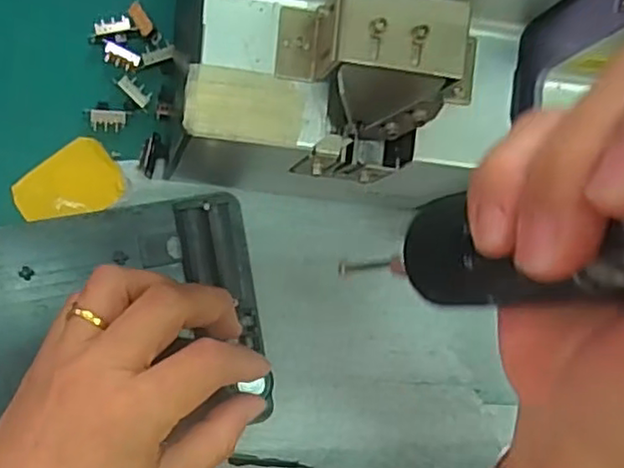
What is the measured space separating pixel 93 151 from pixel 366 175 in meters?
0.125

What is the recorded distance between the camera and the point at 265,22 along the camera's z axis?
244mm

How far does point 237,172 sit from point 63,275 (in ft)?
0.310

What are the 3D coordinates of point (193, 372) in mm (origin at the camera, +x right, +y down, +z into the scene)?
(-44, 52, 233)

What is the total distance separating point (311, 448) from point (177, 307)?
11.3 cm

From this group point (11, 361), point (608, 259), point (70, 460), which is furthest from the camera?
point (11, 361)

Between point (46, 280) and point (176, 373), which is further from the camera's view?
point (46, 280)

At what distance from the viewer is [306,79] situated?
24.6 cm

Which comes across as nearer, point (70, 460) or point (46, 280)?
point (70, 460)

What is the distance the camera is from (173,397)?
0.734 feet

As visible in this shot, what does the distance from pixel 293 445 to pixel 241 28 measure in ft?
0.615

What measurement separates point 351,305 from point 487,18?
0.430 feet

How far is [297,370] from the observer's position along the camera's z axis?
0.314 m

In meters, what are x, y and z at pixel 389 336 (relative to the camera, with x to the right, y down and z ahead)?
(0.037, 0.052, 0.328)

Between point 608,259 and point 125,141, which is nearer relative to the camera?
point 608,259

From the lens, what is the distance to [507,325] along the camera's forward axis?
0.685 feet

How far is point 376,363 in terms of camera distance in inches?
12.79

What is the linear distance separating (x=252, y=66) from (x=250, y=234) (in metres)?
0.093

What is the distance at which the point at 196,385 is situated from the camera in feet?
0.766

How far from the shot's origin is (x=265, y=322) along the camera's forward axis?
1.020 ft

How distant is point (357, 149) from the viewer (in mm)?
260

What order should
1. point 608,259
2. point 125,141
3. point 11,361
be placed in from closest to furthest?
point 608,259
point 11,361
point 125,141

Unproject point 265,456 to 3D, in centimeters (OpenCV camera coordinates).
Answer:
(-2.2, 10.8, 30.3)
